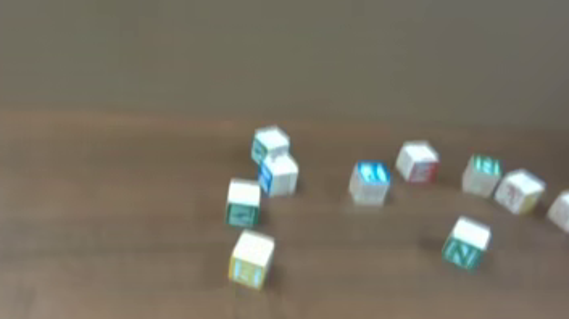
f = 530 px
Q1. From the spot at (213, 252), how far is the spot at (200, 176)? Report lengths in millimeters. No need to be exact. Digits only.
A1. 112

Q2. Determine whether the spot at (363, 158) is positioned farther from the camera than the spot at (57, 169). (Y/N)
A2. Y

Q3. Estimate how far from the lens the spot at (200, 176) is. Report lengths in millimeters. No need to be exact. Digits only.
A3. 551

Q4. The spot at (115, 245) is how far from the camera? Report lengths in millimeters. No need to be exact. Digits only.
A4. 448

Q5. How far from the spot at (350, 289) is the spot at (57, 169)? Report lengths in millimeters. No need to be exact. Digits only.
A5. 317

